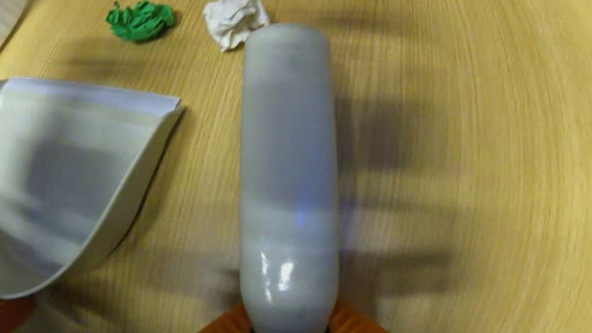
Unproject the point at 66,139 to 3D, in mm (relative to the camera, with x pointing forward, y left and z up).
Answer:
(170, 160, 21)

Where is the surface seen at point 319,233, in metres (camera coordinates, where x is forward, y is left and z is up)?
(0.105, -0.009, -0.027)

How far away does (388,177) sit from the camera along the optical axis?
0.502ft

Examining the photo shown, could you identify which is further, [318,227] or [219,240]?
[219,240]

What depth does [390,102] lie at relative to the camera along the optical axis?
162mm

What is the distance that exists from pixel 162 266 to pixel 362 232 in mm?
109

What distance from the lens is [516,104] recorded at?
0.157m

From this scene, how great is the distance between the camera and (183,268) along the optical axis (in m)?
0.149

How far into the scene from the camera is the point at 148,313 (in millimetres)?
144

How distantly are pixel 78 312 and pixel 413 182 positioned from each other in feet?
0.749

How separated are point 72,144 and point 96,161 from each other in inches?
1.17

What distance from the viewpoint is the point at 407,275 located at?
14.1 centimetres

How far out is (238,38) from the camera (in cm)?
16.8

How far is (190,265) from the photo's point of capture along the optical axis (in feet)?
0.489

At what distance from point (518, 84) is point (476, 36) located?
0.048 m

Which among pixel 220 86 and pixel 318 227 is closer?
pixel 318 227

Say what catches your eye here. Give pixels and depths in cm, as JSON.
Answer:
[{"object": "broom", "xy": [286, 172], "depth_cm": 10.6}]
